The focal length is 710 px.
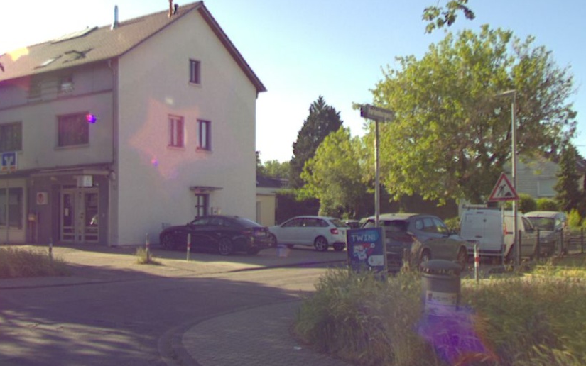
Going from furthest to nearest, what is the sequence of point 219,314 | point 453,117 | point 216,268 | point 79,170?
point 453,117, point 79,170, point 216,268, point 219,314

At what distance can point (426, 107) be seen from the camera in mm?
41546

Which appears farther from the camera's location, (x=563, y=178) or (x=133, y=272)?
(x=563, y=178)

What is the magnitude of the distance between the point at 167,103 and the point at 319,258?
9.12m

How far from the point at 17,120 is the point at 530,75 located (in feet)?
90.3

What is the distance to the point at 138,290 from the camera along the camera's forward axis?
1415 centimetres

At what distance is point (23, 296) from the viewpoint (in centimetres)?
1315

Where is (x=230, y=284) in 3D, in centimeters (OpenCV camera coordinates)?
(-138, 217, 1537)

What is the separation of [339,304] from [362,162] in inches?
1698

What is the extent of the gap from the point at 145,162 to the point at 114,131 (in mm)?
1902

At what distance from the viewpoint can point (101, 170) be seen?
2683 centimetres

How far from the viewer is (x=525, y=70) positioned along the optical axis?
4203cm

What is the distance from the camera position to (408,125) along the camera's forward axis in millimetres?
41468

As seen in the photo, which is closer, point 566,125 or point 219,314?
point 219,314

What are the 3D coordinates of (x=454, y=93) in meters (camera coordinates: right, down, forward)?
(9.00, -4.85, 41.31)

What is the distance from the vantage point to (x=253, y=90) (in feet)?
114

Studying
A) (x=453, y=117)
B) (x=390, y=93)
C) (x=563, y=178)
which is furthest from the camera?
(x=563, y=178)

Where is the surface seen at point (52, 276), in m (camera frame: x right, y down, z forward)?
(-5.94, 2.25, 16.96)

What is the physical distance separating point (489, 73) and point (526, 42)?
14.5 feet

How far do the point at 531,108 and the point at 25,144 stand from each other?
28504mm

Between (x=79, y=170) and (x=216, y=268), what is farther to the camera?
(x=79, y=170)

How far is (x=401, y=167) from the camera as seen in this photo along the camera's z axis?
44.3 meters

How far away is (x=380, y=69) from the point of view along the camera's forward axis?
41.7 m
